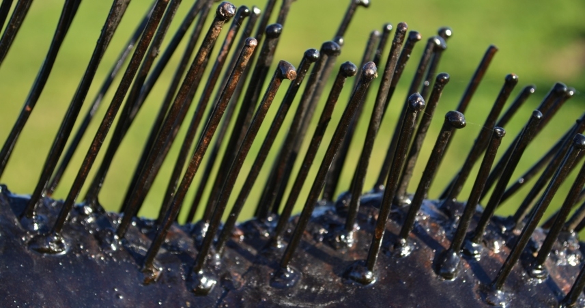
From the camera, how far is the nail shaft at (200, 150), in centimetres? 39.4 centimetres
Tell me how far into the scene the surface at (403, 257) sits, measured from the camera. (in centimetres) 42.2 centimetres
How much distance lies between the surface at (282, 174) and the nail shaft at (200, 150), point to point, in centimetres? 7.1 centimetres
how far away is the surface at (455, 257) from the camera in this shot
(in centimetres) 42.0 centimetres
